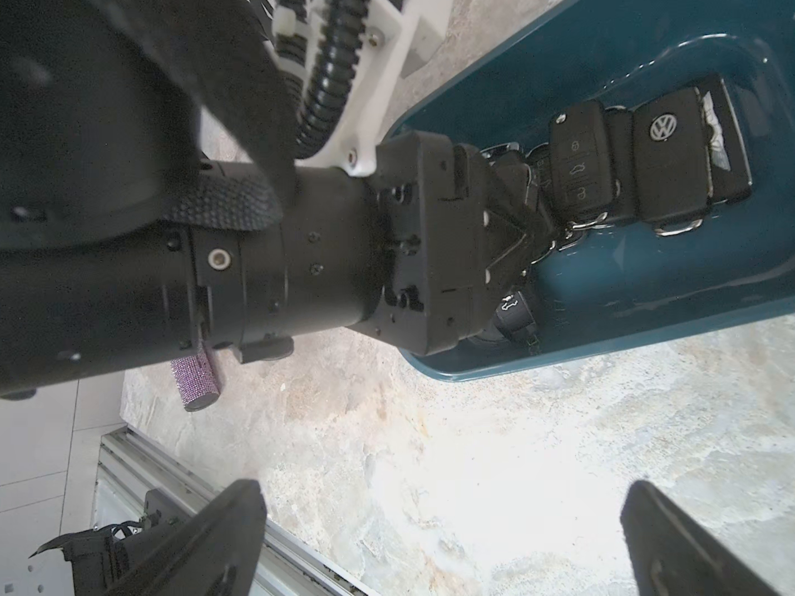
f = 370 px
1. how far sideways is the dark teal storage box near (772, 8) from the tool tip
right by 160mm
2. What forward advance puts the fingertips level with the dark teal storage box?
156mm
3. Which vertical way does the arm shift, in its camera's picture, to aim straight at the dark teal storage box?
up
